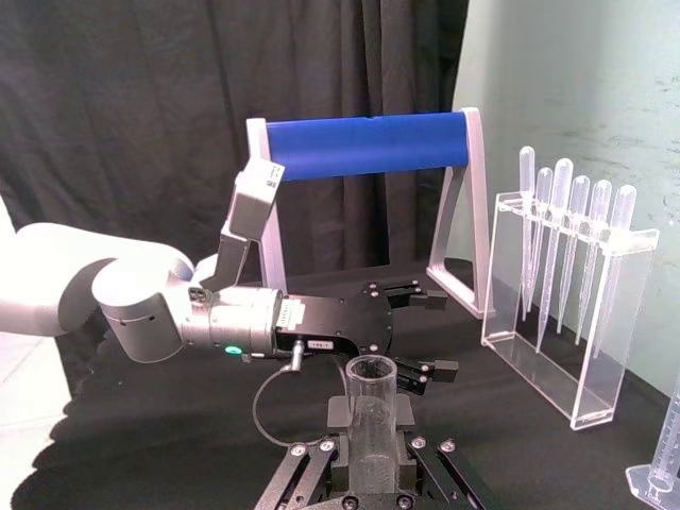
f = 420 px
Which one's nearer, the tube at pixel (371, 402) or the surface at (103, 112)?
tube at pixel (371, 402)
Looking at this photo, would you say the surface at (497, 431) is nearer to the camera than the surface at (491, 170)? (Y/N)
Y
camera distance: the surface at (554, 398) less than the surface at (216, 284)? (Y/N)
N
